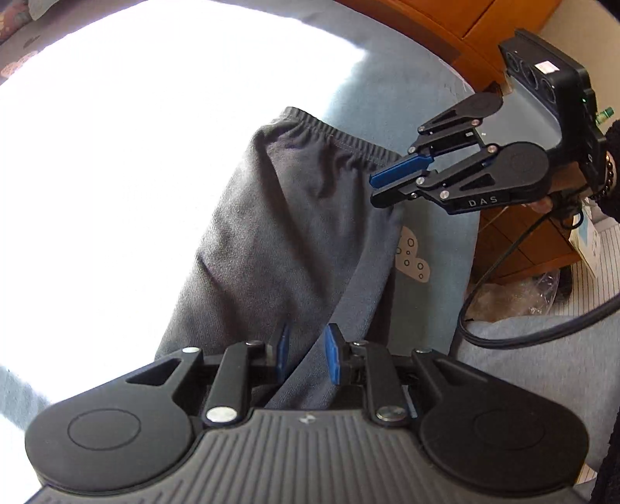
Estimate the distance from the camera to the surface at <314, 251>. ~8.9 inches
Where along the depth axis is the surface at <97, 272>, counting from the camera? ~7.1 inches
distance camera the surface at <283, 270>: ~8.2 inches
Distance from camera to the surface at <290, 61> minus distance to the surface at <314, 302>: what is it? ~3.8 inches
